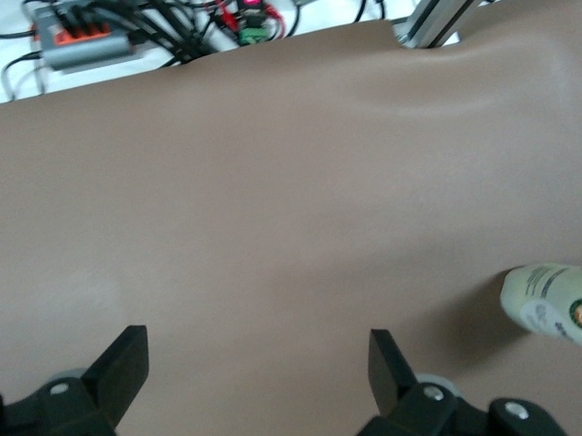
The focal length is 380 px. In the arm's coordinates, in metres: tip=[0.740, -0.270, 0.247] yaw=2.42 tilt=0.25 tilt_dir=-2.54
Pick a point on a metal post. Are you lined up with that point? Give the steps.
Metal post: pixel (445, 9)
Going straight down, the gripper lands at: (259, 300)
Error right in the picture ≈ 0.188 m
Error up in the picture ≈ 0.287 m
Picture right, in the arm's axes = (cos(yaw), sin(yaw)) = (cos(2.42), sin(2.42)) = (-0.751, 0.661)
Picture up, in the arm's axes = (-sin(yaw), cos(yaw)) = (-0.661, -0.751)
Move = error right · picture right + error up · picture up = 0.188 · (-0.751, 0.661) + 0.287 · (-0.661, -0.751) = (-0.331, -0.091) m
Goal = tip + move = (0.740, -0.270) + (-0.331, -0.091) = (0.409, -0.361) m
Length of the move = √((-0.331)² + (-0.091)²) = 0.343 m
Lined up (within 0.02 m)? 0.343 ≥ 0.02, so no
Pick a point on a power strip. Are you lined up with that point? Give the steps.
Power strip: pixel (89, 31)
Going straight down, the gripper lands at: (259, 300)
Error right in the picture ≈ -0.188 m
Error up in the picture ≈ 0.303 m
Picture right, in the arm's axes = (cos(yaw), sin(yaw)) = (cos(2.42), sin(2.42)) = (-0.751, 0.661)
Picture up, in the arm's axes = (-sin(yaw), cos(yaw)) = (-0.661, -0.751)
Move = error right · picture right + error up · picture up = -0.188 · (-0.751, 0.661) + 0.303 · (-0.661, -0.751) = (-0.059, -0.352) m
Goal = tip + move = (0.740, -0.270) + (-0.059, -0.352) = (0.681, -0.622) m
Length of the move = √((-0.059)² + (-0.352)²) = 0.357 m
Lined up (within 0.02 m)? 0.357 ≥ 0.02, so no
